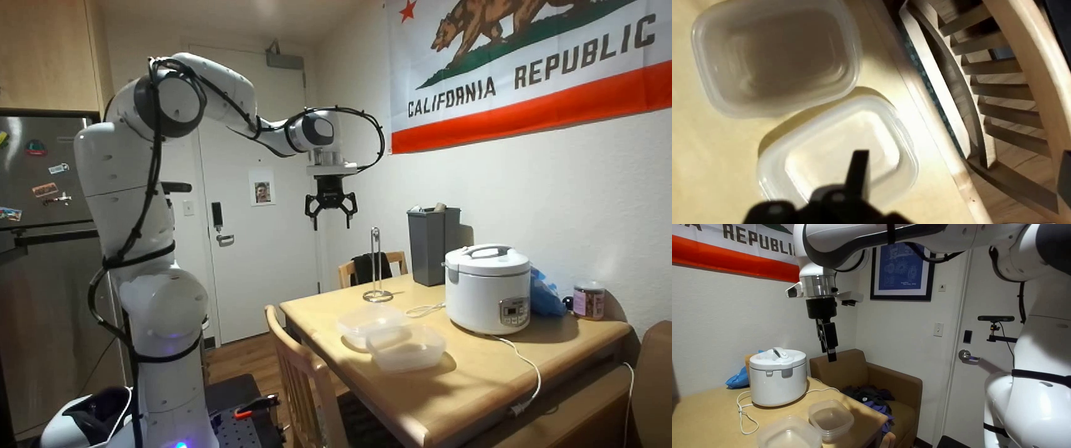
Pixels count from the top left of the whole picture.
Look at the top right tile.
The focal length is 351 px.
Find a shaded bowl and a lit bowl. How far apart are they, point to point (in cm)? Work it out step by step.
Shaded bowl: at (778, 54), depth ≈ 51.7 cm
Lit bowl: at (825, 151), depth ≈ 55.1 cm
Offset across the image ≈ 16.0 cm
Depth offset = 55.1 − 51.7 = 3.4 cm
Distance = √(offset across the image² + depth offset²) = √(16.0² + 3.4²) = 16.4 cm
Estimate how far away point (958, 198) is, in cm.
57.0
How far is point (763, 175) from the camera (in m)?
0.551
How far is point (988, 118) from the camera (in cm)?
76.0
